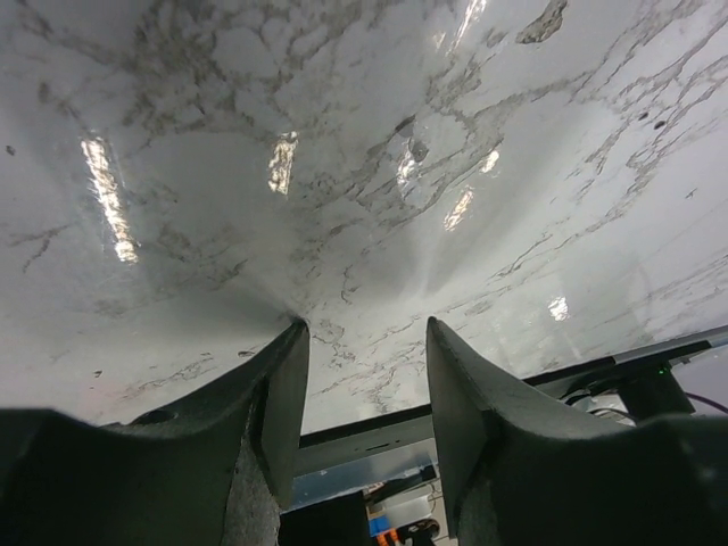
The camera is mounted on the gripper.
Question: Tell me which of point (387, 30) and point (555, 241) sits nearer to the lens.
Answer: point (387, 30)

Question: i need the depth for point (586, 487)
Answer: 4.5 cm

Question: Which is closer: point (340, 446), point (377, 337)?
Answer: point (377, 337)

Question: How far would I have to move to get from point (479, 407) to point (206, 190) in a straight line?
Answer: 6.4 cm

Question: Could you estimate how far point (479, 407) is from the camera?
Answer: 7.8 cm

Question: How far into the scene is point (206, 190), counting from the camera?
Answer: 8.4 cm

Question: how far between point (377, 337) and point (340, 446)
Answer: 21.2 cm

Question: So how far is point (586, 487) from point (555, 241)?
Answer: 12.0 cm

